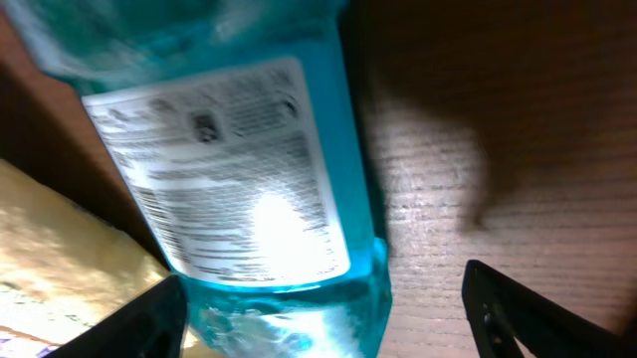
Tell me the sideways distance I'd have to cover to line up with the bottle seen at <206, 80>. left: 2.0 cm
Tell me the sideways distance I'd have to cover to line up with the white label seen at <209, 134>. left: 2.1 cm
